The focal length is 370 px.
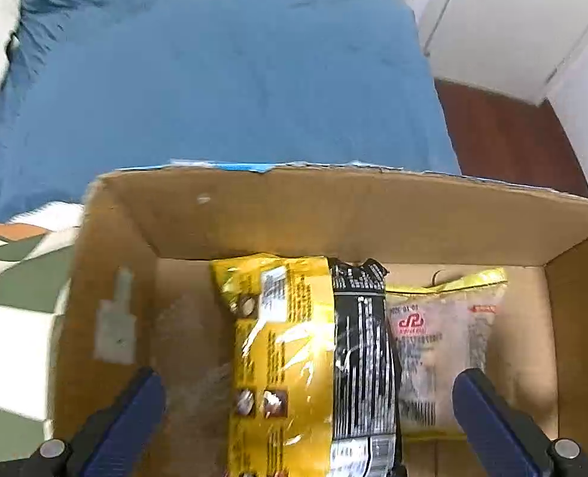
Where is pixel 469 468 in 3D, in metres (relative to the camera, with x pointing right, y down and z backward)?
(0.129, 0.168, -0.210)

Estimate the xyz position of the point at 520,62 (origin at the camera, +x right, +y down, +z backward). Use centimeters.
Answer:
(117.0, -95.5, -150.9)

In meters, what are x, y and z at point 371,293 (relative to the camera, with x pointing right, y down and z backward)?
(0.048, 0.034, -0.220)

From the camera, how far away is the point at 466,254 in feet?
0.817

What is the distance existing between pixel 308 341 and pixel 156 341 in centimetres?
10.6

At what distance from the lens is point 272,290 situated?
212 millimetres

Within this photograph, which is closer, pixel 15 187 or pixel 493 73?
pixel 15 187

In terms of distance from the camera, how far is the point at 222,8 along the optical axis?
955 millimetres

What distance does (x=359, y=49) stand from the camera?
3.066ft

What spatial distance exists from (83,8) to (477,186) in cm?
134.3

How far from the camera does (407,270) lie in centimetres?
26.3

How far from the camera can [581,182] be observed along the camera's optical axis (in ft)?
5.050

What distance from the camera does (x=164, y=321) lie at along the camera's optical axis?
235mm

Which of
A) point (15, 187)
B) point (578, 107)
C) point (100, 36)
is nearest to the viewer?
point (15, 187)

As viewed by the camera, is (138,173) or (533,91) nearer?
(138,173)

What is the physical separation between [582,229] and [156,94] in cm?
86.3

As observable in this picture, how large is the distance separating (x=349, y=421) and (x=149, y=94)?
0.841 meters

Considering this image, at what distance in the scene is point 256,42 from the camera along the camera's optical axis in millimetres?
900

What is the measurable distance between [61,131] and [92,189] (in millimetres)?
767

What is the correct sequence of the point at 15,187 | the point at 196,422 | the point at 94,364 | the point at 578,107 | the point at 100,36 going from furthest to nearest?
the point at 578,107, the point at 100,36, the point at 15,187, the point at 196,422, the point at 94,364

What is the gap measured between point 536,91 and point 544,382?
2.119 metres

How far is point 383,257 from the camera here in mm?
254

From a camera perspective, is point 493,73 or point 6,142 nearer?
point 6,142
